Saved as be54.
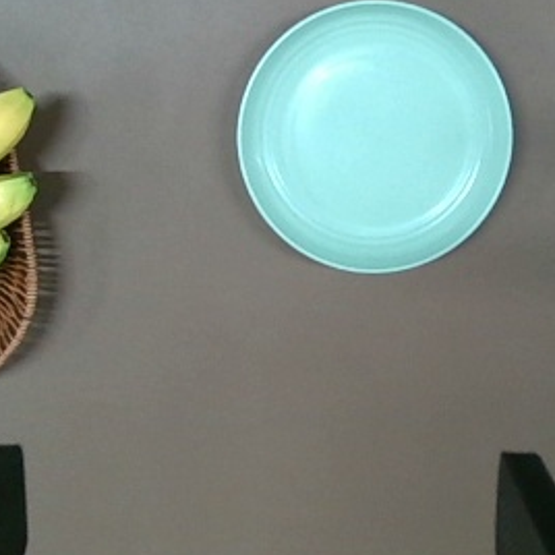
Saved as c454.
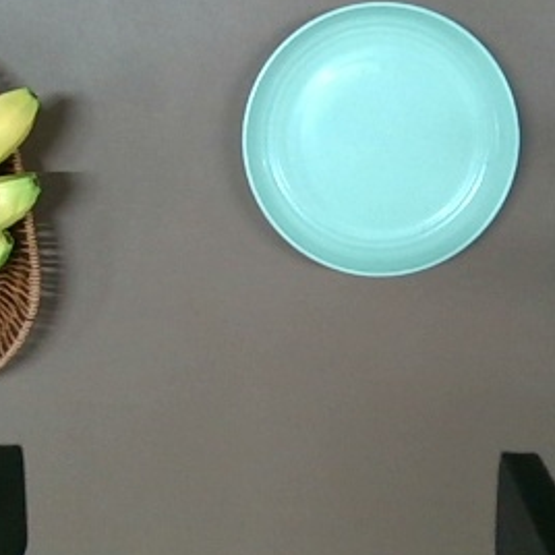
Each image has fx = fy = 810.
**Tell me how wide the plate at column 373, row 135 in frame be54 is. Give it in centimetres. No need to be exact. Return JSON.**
{"estimate_cm": 20}

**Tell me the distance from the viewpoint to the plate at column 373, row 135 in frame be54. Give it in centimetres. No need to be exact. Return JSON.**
{"estimate_cm": 60}

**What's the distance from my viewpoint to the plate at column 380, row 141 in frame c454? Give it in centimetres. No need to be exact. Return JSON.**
{"estimate_cm": 60}

